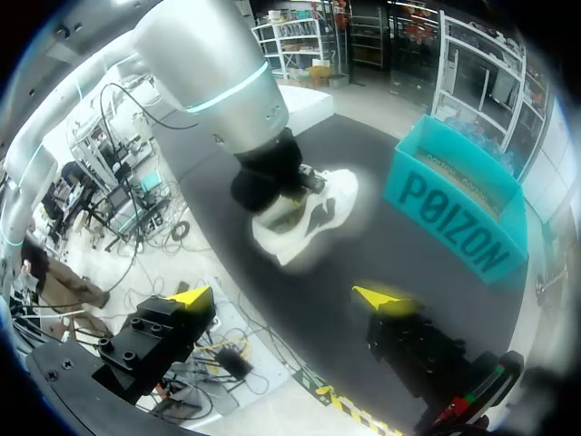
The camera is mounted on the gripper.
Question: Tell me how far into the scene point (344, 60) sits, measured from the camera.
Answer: ~100.6 in

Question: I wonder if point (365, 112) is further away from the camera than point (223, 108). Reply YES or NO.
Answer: YES

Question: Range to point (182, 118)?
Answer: ~43.8 in

